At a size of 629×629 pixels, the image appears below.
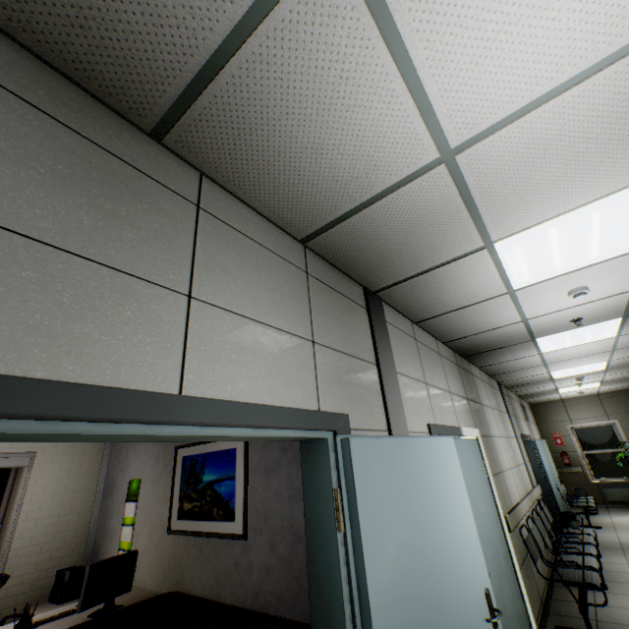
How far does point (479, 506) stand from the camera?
3238mm

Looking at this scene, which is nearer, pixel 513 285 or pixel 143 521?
pixel 513 285

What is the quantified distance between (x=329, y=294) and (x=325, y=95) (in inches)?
47.8

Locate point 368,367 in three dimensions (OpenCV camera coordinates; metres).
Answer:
(0.40, 0.39, 2.34)

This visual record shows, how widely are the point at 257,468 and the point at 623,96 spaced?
3458 millimetres

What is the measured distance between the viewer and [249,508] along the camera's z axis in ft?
9.45

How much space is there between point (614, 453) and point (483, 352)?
9.41 m

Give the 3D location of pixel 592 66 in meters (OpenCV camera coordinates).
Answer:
(1.14, -1.02, 1.29)

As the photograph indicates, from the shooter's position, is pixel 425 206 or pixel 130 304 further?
pixel 425 206

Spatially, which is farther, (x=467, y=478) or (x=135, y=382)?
(x=467, y=478)

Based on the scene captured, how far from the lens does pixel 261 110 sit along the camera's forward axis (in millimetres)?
1320

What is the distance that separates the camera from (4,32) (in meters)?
1.04

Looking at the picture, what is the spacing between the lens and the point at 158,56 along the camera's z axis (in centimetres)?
112

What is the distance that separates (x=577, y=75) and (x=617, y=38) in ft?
0.46

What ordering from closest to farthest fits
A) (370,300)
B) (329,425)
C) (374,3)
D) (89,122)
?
(374,3)
(89,122)
(329,425)
(370,300)

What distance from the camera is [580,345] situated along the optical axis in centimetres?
500

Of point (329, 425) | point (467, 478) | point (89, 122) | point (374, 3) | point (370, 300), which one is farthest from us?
point (467, 478)

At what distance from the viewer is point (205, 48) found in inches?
43.8

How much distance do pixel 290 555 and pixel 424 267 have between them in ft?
8.27

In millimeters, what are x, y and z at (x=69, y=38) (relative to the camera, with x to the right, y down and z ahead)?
(-824, -926, 1057)

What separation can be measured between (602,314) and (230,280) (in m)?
4.59

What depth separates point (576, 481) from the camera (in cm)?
1027

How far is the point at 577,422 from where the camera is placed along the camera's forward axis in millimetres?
10664
